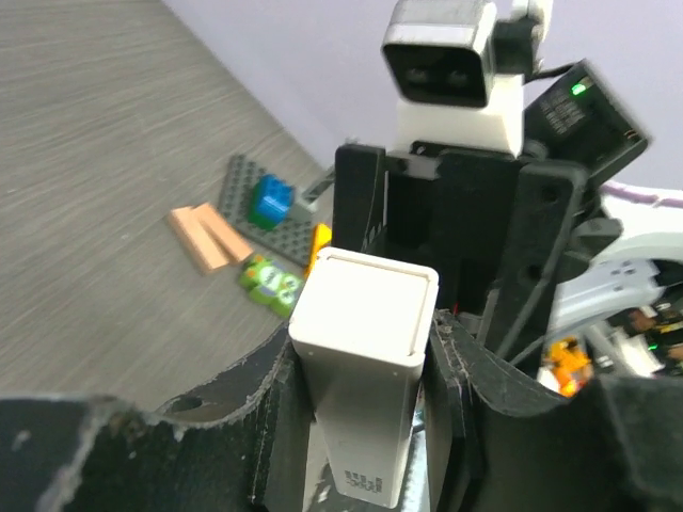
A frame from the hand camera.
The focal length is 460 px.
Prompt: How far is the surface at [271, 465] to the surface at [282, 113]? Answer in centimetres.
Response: ~75.8cm.

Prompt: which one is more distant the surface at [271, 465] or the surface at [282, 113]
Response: The surface at [282, 113].

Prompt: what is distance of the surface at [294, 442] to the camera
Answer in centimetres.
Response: ~9.7cm.

